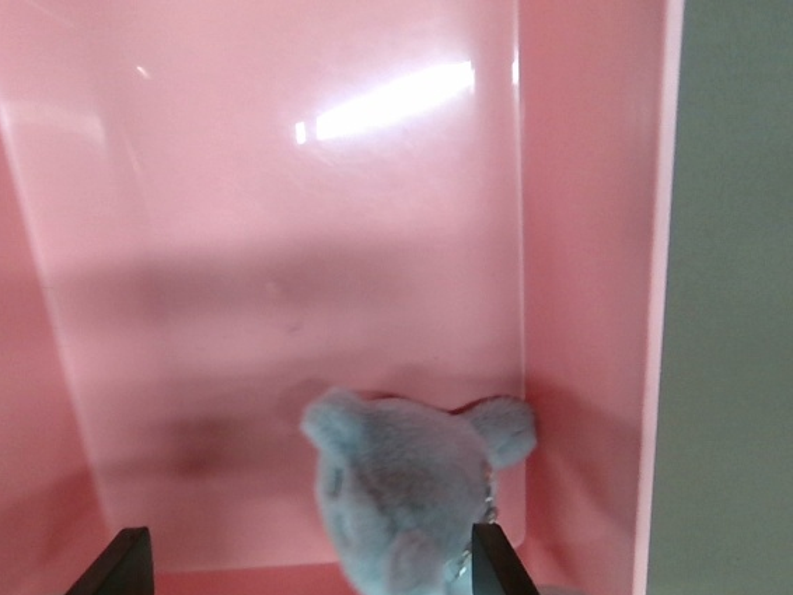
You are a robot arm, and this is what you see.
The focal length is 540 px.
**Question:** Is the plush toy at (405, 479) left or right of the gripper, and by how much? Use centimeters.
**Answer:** right 3.2 cm

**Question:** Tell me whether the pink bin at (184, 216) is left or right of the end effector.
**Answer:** left

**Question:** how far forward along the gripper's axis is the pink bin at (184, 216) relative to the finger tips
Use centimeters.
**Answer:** around 8.5 cm

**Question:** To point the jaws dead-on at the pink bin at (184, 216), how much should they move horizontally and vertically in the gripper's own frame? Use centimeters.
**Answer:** left 6.0 cm, then up 10.4 cm

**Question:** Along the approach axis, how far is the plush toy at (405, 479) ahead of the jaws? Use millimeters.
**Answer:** around 33 mm

